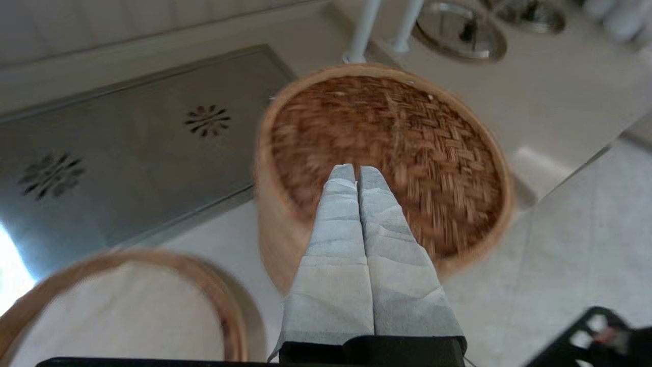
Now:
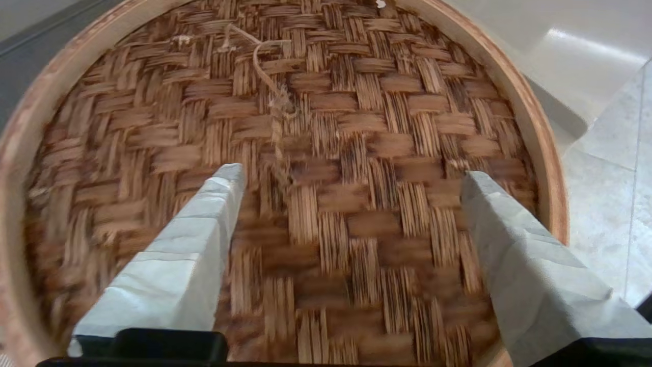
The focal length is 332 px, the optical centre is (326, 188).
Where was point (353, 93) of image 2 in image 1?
[421, 131]
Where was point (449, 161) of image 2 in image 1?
[462, 167]
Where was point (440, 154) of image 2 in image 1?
[458, 164]
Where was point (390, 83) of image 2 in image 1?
[437, 131]
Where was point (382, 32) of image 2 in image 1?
[432, 110]
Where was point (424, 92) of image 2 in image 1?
[452, 138]
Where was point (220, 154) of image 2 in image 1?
[364, 143]
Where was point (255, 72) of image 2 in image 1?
[376, 114]
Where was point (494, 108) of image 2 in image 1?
[483, 153]
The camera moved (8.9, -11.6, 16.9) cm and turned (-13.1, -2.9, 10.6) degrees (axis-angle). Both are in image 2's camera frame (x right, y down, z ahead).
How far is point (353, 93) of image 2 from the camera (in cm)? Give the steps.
Match in image 1: (421, 131)
Lens distortion: small
Without the rotation = (421, 131) rotated by (13.1, 2.9, -10.6) degrees = (427, 27)
Parallax in x = 427 − 353 = 74 px
Pixels from centre = 427 − 326 = 101 px
Depth = (focal length × move right − pixels from centre × move ahead) / parallax = (332 × 8.9 − 101 × 16.9) / 74 = (2954.8 − 1706.9) / 74 = 1247.9 / 74 = 16.9 cm
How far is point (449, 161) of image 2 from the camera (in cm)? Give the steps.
Match in image 1: (462, 167)
Lens distortion: small
Without the rotation = (462, 167) rotated by (13.1, 2.9, -10.6) degrees = (476, 58)
Parallax in y = 58 − 161 = -103 px
Pixels from centre = 58 − 188 = -130 px
Depth = (focal length × move down − pixels from centre × move ahead) / parallax = (332 × (-11.6) − (-130) × 16.9) / (-103) = (-3851.2 − (-2197)) / (-103) = -1654.2 / (-103) = 16.1 cm
